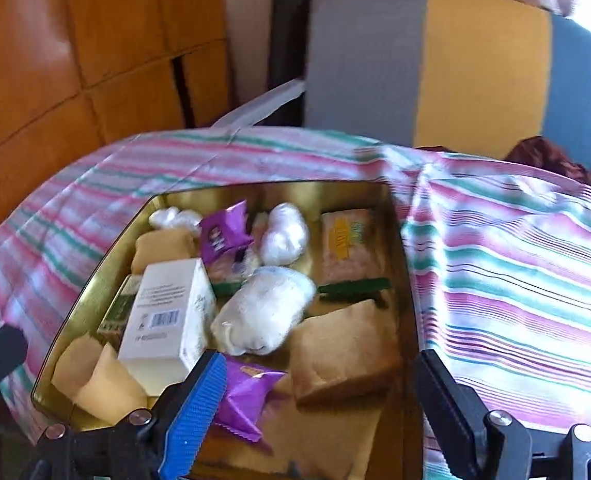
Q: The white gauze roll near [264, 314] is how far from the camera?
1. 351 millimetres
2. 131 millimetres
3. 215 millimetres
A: 3.
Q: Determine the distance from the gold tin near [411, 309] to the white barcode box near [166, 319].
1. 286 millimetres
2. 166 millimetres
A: 2.
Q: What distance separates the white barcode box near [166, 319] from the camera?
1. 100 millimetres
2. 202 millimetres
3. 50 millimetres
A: 2.
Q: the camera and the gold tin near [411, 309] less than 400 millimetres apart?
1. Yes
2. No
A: 1.
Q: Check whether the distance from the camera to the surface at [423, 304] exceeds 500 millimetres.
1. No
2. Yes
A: 1.
